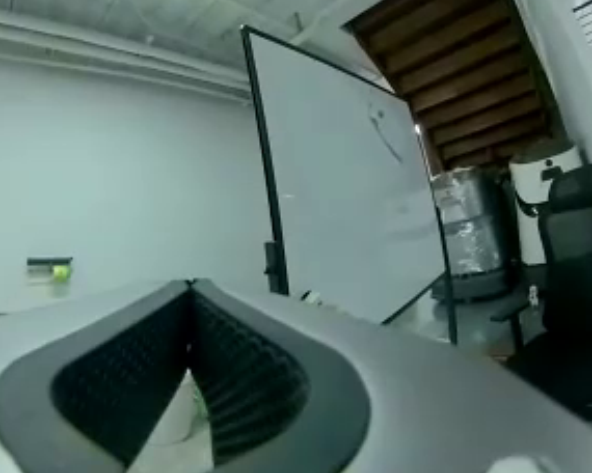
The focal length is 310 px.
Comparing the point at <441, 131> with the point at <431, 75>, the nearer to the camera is the point at <431, 75>.
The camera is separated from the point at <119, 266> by 2.02 m.
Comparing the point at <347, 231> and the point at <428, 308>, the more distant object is the point at <428, 308>.
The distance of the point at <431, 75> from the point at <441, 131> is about 0.69 m.
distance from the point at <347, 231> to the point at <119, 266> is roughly 1.76 m
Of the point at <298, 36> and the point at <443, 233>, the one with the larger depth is the point at <298, 36>.
